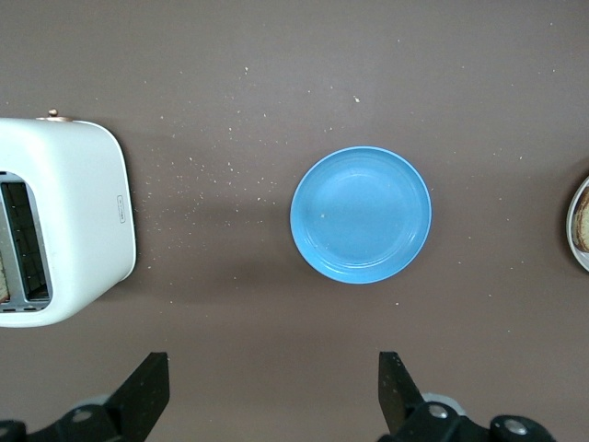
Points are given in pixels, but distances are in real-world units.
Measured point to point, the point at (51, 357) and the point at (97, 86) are 17.1 inches apart.
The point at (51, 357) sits 22.7 inches from the camera.
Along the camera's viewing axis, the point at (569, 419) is 24.0 inches out.
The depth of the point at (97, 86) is 18.9 inches.
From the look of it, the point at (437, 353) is 22.8 inches from the camera.
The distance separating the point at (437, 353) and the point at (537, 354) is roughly 6.5 inches.
